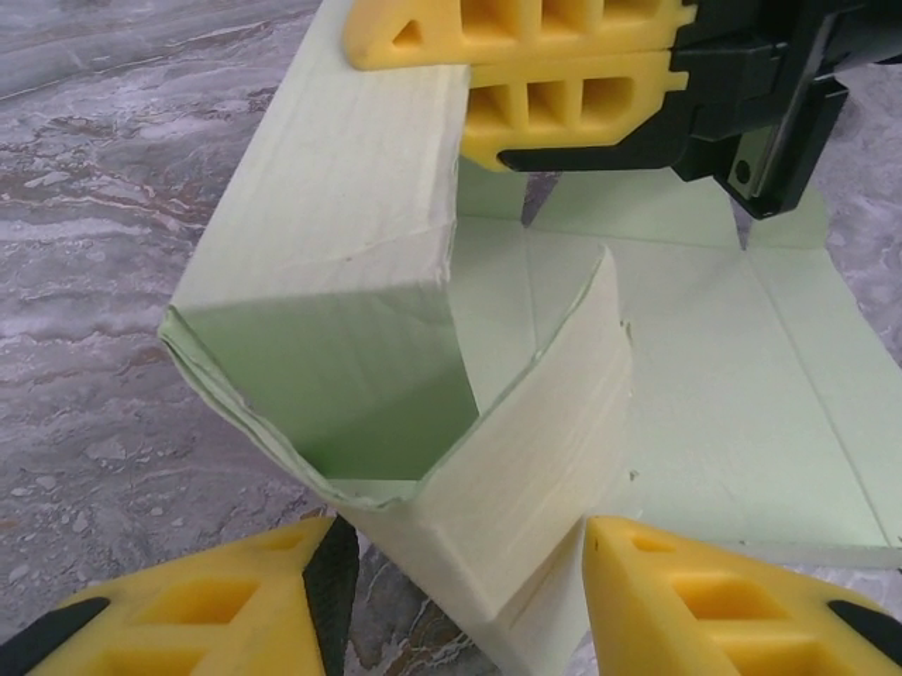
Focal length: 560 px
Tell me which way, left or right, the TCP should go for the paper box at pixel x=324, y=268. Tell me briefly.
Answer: To center on the paper box at pixel x=324, y=268, the arm must translate left.
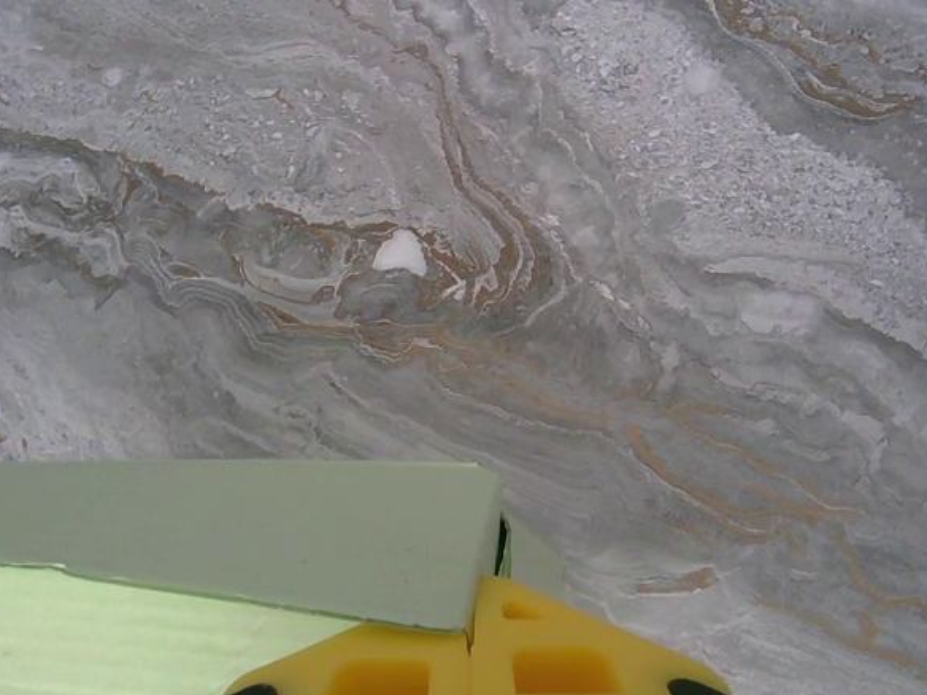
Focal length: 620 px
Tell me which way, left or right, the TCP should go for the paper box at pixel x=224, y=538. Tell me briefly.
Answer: To center on the paper box at pixel x=224, y=538, the arm must translate left.
